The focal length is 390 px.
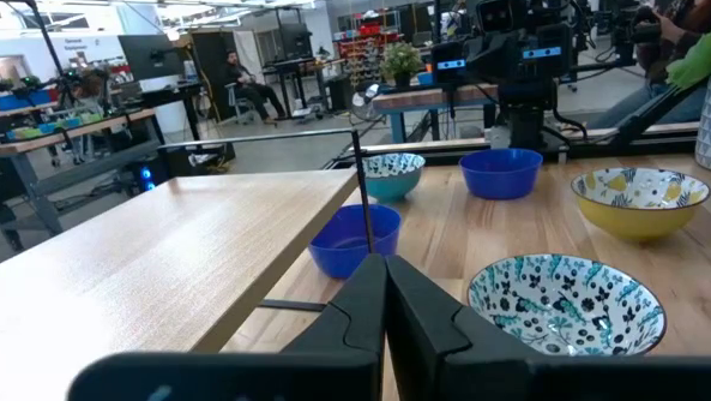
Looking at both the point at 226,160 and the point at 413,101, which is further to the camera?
the point at 226,160

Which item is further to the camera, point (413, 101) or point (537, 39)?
point (413, 101)

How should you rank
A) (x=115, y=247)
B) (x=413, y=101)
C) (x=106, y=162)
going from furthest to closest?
1. (x=106, y=162)
2. (x=413, y=101)
3. (x=115, y=247)

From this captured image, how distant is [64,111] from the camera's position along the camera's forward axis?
3.160 metres

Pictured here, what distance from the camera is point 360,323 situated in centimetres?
6.6

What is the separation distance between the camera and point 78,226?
1.001 ft

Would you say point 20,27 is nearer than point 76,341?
No

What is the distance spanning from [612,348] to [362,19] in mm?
5038

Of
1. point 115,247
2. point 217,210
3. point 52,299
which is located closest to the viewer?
point 52,299

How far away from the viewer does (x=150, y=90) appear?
3.743 m

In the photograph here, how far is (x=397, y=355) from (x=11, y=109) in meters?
4.293

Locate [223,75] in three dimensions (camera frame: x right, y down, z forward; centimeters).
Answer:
(-151.1, -143.4, 445.6)

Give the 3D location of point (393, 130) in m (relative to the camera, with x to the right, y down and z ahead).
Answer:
(0.185, -0.339, 1.891)

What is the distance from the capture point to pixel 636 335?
0.254m

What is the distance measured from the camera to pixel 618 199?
0.466 metres

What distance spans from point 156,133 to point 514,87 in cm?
387.1

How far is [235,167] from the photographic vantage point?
379.2 cm

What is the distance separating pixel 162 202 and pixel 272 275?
6.95 inches

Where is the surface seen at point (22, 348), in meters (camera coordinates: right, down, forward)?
(-0.142, 0.063, 0.162)

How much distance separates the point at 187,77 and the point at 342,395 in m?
4.754

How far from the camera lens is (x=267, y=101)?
187.63 inches

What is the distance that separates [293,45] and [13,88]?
110.62 inches

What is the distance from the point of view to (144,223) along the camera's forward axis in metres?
0.285
